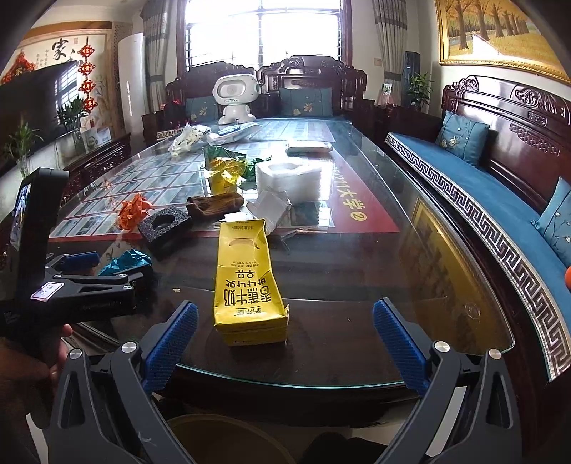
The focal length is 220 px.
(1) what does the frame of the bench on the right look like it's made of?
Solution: It looks like dark, polished carved wood.
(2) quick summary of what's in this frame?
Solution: A gripper with two blue-tipped fingers faces a long glossy table with a yellow box near the front and assorted clutter behind it, in a living room with carved dark furniture.
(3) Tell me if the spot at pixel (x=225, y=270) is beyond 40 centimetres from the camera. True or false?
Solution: False.
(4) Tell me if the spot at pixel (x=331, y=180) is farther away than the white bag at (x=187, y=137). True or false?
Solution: False.
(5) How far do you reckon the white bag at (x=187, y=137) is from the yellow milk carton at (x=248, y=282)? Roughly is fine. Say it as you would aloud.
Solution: Sixty-three centimetres.
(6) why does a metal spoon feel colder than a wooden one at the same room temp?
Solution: Metal conducts heat away from your hand faster than wood does.
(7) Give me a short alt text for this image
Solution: Gripper facing cluttered living room table
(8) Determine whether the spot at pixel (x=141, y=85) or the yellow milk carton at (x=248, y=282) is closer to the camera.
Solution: The yellow milk carton at (x=248, y=282).
